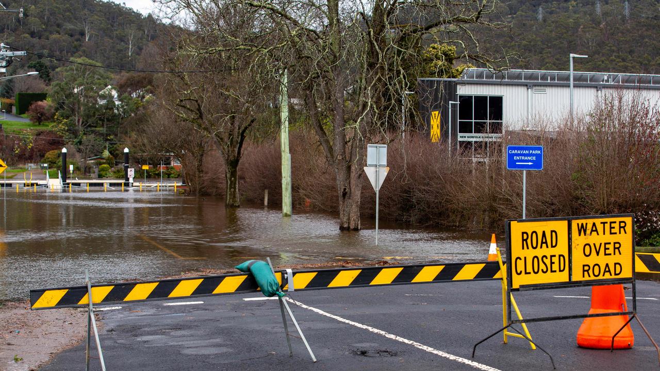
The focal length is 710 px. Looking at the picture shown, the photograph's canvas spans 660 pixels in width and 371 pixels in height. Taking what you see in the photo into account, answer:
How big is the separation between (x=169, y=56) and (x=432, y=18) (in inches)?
893

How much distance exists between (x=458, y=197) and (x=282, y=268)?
1380cm

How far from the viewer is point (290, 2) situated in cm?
2277

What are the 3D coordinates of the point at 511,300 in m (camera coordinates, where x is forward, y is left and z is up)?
(7.57, -1.94, -1.23)

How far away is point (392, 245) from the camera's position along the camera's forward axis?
21219 millimetres

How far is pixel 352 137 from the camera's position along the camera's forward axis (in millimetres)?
24344

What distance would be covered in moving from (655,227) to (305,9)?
12.5 meters

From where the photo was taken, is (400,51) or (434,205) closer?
(400,51)

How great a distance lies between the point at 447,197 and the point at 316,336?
802 inches

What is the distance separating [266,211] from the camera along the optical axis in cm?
3891

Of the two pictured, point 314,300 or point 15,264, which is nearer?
point 314,300

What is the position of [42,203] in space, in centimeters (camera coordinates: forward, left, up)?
(4412, 1790, -114)

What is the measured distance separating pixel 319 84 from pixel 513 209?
7.90 metres

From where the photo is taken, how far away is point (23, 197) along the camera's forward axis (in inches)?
2096

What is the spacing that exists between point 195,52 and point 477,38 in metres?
9.14

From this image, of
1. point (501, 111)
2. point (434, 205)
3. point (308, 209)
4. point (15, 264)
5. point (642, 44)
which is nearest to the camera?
point (15, 264)

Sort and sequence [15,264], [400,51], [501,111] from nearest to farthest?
[15,264]
[400,51]
[501,111]

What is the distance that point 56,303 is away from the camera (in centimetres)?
623

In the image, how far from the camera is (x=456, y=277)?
23.7ft

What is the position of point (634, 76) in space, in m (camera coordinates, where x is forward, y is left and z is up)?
(55.09, -23.67, 8.47)

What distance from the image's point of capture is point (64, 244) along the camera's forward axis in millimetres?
21359

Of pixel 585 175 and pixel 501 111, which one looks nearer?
pixel 585 175

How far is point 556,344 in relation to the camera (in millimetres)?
7859
